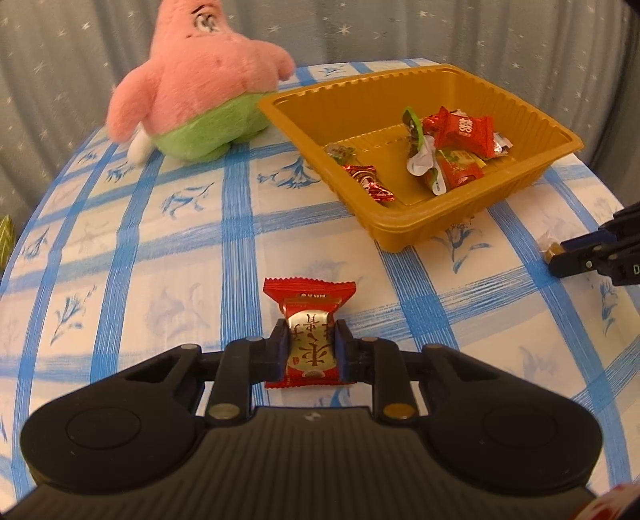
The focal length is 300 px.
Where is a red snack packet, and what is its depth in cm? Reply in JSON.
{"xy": [307, 302], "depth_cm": 15.1}
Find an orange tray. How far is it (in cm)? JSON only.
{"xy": [359, 113], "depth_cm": 30.4}
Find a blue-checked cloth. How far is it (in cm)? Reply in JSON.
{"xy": [130, 262], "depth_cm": 23.7}
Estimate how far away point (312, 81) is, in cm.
46.9
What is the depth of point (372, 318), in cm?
18.8
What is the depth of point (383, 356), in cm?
8.7
